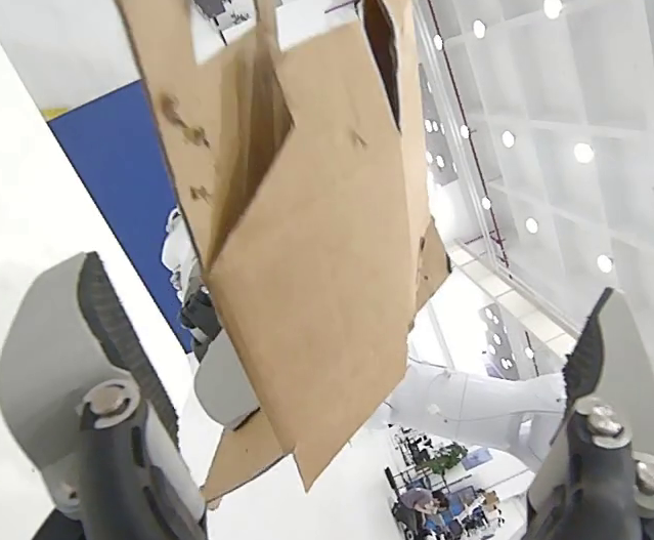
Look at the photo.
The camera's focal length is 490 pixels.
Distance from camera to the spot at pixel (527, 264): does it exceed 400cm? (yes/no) yes
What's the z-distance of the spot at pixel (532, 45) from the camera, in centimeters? 523.3cm
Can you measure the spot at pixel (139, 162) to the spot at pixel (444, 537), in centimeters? 667.5cm
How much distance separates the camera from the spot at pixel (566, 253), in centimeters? 633.4cm
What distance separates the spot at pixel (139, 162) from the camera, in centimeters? 111.6cm
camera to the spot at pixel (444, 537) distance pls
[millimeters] 6260mm
